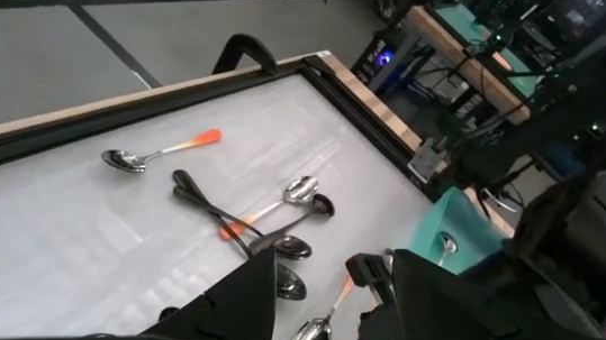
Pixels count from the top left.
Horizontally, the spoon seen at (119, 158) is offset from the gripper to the left.
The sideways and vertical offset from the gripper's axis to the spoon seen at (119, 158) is 7.8 inches left and 1.1 inches down.
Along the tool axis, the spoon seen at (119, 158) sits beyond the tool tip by 10.5 inches.
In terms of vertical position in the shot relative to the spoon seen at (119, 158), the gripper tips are further down.
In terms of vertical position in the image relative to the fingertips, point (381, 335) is further down.
